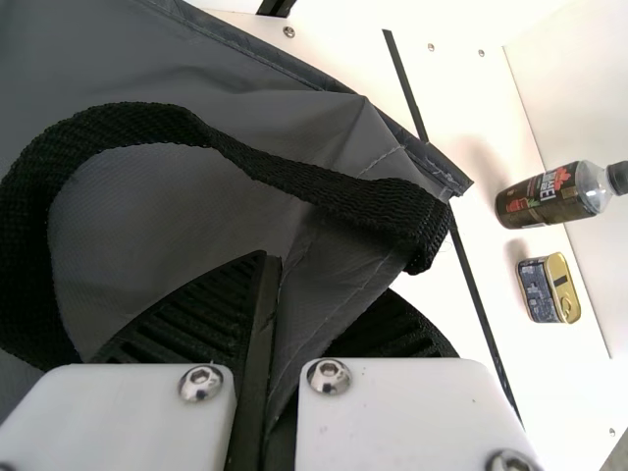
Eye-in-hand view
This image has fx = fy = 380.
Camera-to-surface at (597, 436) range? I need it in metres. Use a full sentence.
The camera is separated from the surface at (597, 436) by 0.572m.
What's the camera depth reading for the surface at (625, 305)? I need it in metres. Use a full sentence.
The z-distance from the camera to the surface at (625, 305) is 0.611m.
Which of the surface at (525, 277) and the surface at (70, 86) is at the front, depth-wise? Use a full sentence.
Weighing the surface at (525, 277) against the surface at (70, 86) for camera distance, the nearer is the surface at (70, 86).
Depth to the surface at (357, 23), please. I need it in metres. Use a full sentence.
The distance between the lens and the surface at (357, 23) is 0.498m.
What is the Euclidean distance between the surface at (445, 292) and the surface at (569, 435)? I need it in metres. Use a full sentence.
The direct distance between the surface at (445, 292) and the surface at (569, 435) works out to 0.300m.
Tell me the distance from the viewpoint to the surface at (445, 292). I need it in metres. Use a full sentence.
The depth of the surface at (445, 292) is 0.472m.
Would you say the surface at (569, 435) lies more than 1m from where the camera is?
no
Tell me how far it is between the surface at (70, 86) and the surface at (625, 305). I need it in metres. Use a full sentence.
The surface at (70, 86) and the surface at (625, 305) sit about 0.788m from each other.
